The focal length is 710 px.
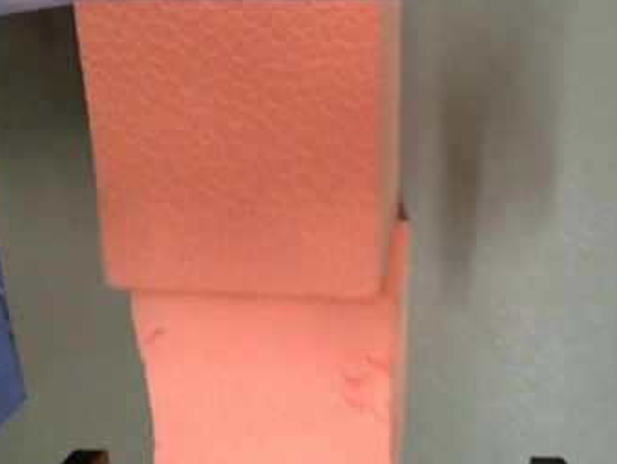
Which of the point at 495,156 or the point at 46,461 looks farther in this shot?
the point at 46,461

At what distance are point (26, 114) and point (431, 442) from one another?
15.8 cm

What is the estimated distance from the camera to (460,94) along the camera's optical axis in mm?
188

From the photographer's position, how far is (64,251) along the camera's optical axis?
22.3 cm

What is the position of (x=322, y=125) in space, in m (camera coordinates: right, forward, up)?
(0.003, 0.134, 0.020)

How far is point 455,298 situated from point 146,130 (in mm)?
107

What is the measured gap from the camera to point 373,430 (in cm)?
15.6

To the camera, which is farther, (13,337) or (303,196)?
(13,337)

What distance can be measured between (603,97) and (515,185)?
0.107ft

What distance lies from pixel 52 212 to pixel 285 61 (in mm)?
117

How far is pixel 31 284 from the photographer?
0.750 ft

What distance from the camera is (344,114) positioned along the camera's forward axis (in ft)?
0.437

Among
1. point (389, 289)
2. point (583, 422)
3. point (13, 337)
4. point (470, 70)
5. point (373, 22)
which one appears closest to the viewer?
point (373, 22)

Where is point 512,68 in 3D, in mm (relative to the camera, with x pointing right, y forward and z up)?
(54, 184, 43)

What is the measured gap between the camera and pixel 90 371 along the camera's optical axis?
0.773 feet

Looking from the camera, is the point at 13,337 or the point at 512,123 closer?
the point at 512,123

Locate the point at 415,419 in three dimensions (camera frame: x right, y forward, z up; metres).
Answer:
(0.034, 0.221, -0.059)

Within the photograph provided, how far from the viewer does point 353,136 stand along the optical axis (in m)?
0.134

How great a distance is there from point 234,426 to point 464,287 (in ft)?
0.265

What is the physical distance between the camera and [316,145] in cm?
13.6

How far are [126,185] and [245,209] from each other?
2.4 centimetres

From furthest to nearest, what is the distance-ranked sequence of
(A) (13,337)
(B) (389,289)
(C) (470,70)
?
1. (A) (13,337)
2. (C) (470,70)
3. (B) (389,289)

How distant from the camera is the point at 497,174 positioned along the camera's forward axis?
19.3 cm
